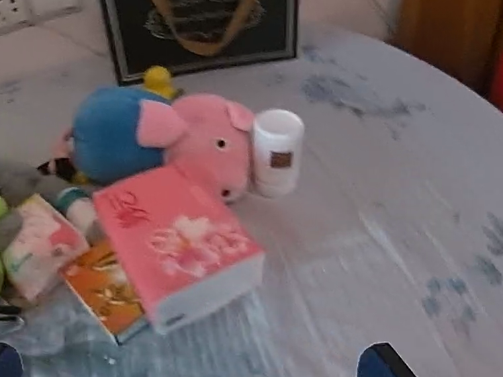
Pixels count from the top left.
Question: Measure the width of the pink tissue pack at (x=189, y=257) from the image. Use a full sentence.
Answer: The span of the pink tissue pack at (x=189, y=257) from edge to edge is 0.09 meters.

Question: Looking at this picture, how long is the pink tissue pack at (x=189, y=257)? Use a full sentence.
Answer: At its longest, the pink tissue pack at (x=189, y=257) measures roughly 0.12 meters.

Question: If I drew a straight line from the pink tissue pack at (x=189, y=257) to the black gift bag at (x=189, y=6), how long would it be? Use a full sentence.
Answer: From the pink tissue pack at (x=189, y=257) to the black gift bag at (x=189, y=6) it is 0.38 meters.

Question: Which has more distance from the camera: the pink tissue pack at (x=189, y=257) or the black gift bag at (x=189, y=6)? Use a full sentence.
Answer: Of the two, the black gift bag at (x=189, y=6) and the pink tissue pack at (x=189, y=257), the farther is the black gift bag.

